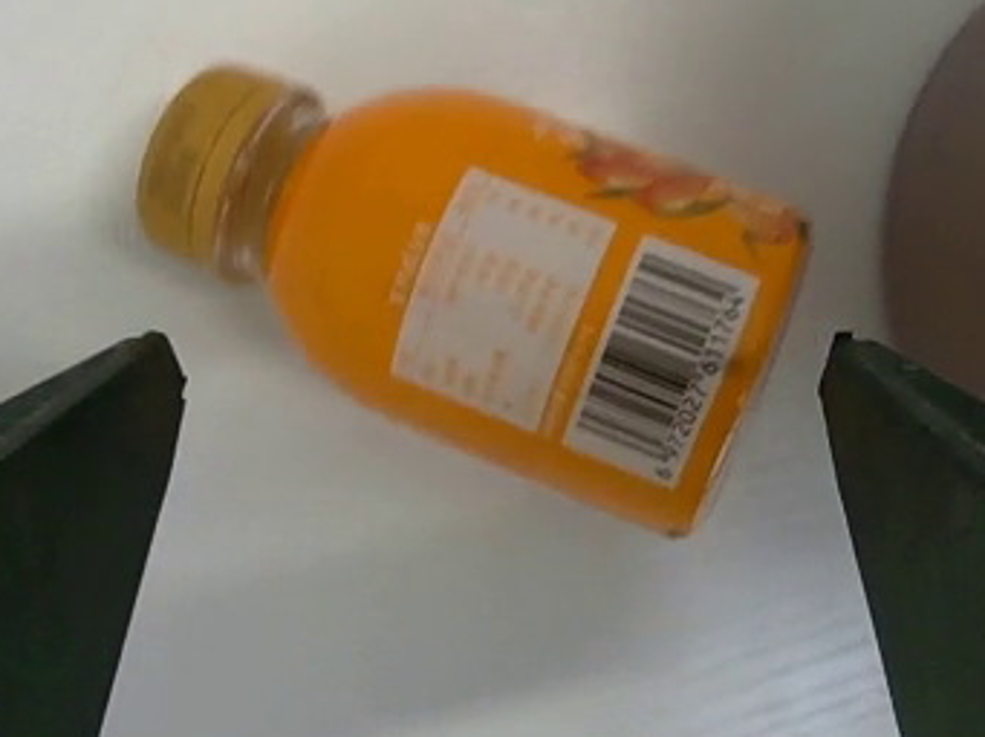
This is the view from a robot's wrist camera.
What gripper opening do I need for the orange bottle? (in inches)
Answer:
About 2.2 inches
What's the camera's distance to the orange bottle? (in inches)
Answer:
About 6.7 inches
